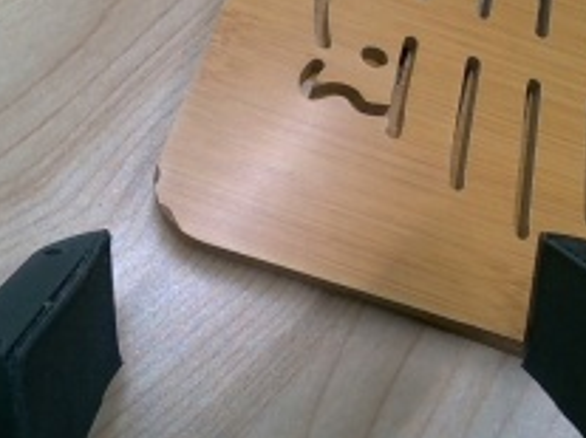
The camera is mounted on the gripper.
**The spot at pixel (75, 4) is how far from the camera? Reply in plain English.**
It's about 139 mm away.

**I'm checking: the spot at pixel (165, 40) further than 100 mm from the camera?**
yes

**What's the distance to the spot at pixel (230, 196) from the camera position? Reply in plain English.**
Close to 117 mm.

**What is the depth value of the spot at pixel (242, 26)? Reply in plain English.**
The spot at pixel (242, 26) sits about 134 mm away.

